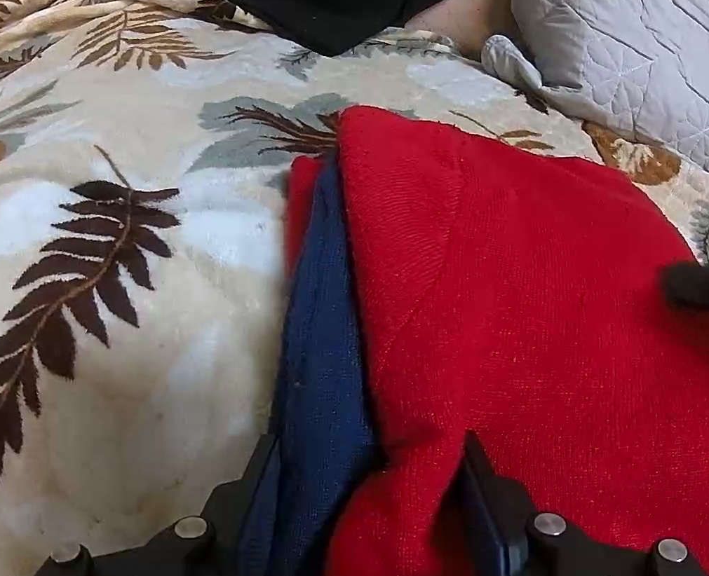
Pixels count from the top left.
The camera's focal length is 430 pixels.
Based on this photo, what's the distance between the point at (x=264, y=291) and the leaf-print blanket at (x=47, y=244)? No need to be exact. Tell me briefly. distance from the point at (x=264, y=291) to the leaf-print blanket at (x=47, y=244) is roughly 10 cm
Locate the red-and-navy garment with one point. (x=503, y=308)
